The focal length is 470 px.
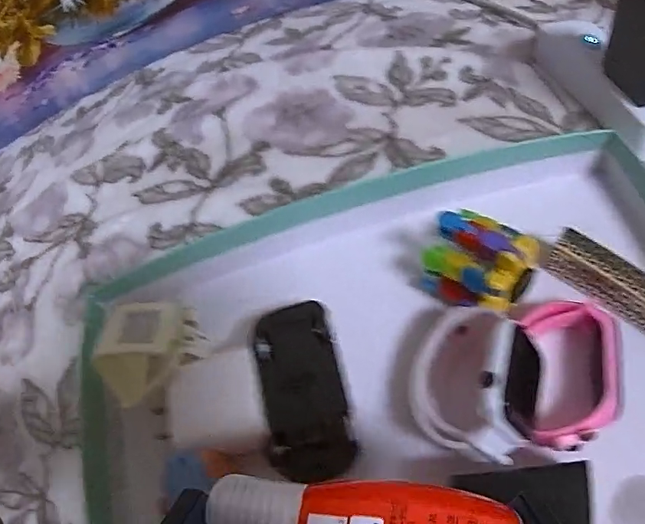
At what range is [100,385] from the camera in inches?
8.37

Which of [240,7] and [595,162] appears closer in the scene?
[595,162]

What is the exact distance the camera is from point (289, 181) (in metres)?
0.272

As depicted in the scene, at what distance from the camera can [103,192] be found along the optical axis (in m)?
0.319

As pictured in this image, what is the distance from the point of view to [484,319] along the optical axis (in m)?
0.174

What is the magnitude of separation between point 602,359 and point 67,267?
0.311 metres

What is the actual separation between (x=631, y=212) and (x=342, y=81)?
0.667ft

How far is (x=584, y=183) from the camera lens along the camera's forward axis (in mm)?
225

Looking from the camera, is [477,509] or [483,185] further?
[483,185]

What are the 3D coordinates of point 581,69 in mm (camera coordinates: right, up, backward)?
(156, 131, -248)

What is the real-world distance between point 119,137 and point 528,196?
1.005 feet

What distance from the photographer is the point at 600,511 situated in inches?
5.58

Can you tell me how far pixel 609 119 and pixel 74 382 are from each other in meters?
0.350

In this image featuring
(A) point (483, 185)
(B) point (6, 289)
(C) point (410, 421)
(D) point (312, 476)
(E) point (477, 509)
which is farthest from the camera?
(B) point (6, 289)

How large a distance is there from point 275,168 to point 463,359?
16.3 cm

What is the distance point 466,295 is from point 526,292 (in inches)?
1.36

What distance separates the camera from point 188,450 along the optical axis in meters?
0.173

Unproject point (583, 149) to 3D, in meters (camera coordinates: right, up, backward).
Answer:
(0.133, 0.066, -0.216)

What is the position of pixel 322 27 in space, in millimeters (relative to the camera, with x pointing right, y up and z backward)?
(-3, 202, -366)

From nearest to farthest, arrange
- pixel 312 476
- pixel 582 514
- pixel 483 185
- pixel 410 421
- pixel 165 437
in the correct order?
pixel 582 514 < pixel 312 476 < pixel 410 421 < pixel 165 437 < pixel 483 185

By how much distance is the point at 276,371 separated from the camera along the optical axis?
180mm

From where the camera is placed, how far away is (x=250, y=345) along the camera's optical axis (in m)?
0.189
